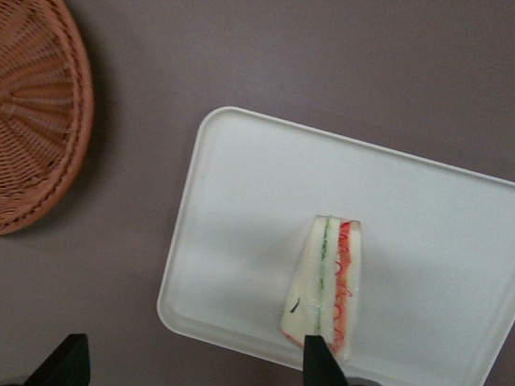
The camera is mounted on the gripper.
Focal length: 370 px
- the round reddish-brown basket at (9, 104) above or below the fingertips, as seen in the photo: above
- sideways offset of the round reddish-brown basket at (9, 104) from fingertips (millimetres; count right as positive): -223
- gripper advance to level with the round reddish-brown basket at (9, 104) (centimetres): 26.1
